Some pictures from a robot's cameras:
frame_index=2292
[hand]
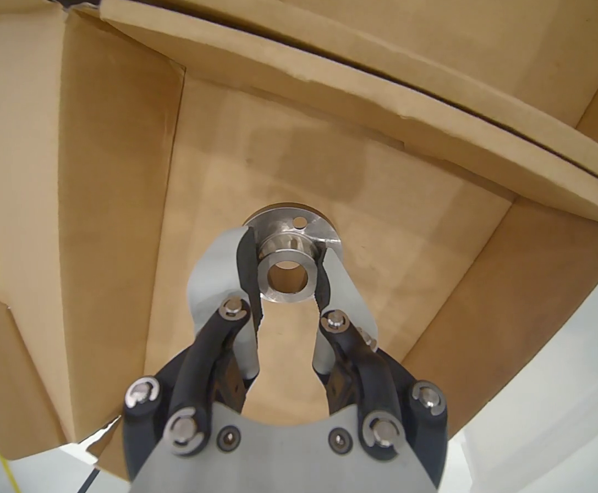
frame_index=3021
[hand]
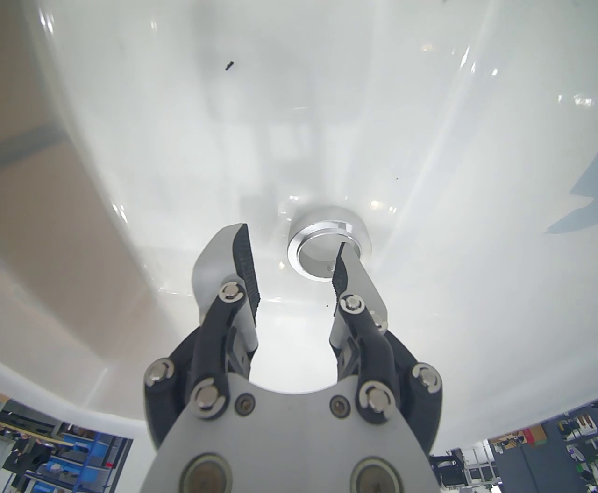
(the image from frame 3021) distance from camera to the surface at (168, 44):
84 mm
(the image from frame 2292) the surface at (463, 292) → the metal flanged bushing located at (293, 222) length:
116 mm
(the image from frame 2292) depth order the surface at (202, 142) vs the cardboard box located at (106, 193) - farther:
the surface at (202, 142)
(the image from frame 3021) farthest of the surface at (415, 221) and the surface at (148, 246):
the surface at (148, 246)
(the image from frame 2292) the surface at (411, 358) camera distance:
190 mm
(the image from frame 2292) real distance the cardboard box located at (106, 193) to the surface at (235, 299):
104 mm
